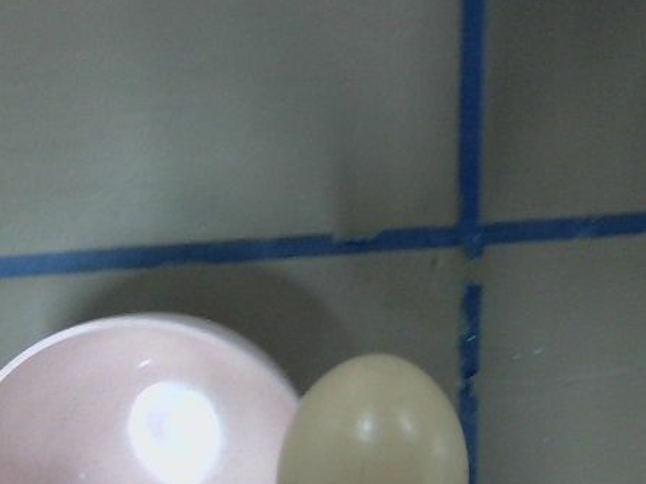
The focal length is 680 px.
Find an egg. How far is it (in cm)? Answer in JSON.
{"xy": [372, 473], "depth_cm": 14.0}
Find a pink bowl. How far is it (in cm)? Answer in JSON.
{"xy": [115, 452], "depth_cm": 32.2}
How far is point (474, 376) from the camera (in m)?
0.326
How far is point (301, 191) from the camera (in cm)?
30.3
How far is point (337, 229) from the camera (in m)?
0.308
